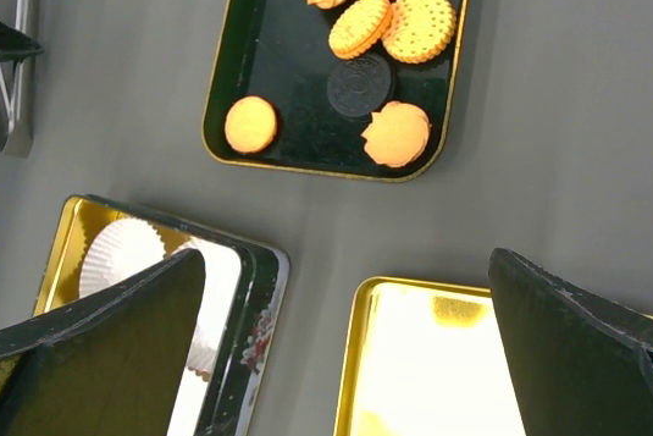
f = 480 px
Operator: Gripper aimed at the black cookie at column 361, row 83, within 27 millimeters? Yes or no?
Robot: No
Operator: Gripper aimed at the black tray at column 275, row 55, within 40 millimeters? Yes or no?
Robot: No
Operator: How far does the round orange cookie at column 250, row 123 sit from the gripper fingertips? Report lengths in mm.
Robot: 221 millimeters
Operator: How far does the hand have to reach forward to get level with the black cookie at column 361, row 83? Report lengths in mm.
Robot: 174 millimeters
Operator: how far is the black tray at column 275, row 55 in front of gripper along the direction its pointing
Report lengths in mm.
Robot: 230 millimeters
